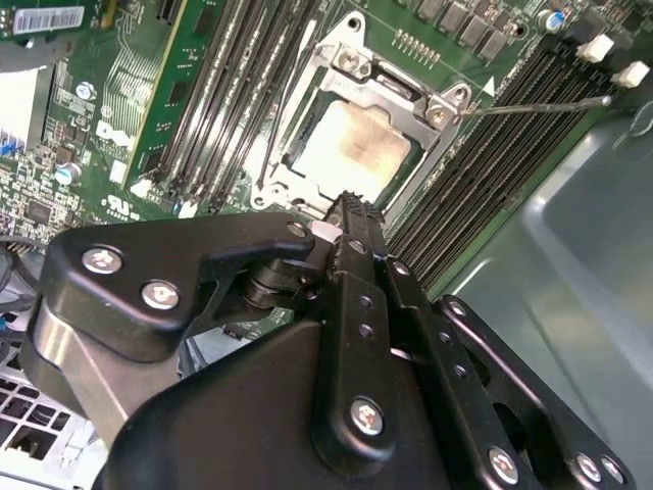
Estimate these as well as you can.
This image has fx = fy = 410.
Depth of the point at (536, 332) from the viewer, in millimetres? Close to 169 millimetres.
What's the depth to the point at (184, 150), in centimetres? The camera is 19.4 centimetres from the point at (184, 150).
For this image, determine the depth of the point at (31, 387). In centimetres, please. About 23.7 centimetres.
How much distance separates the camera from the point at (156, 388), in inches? It's roughly 2.6 inches from the lens.
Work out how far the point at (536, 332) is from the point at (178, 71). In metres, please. About 0.180 metres apart.
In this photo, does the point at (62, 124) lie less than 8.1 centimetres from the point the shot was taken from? no
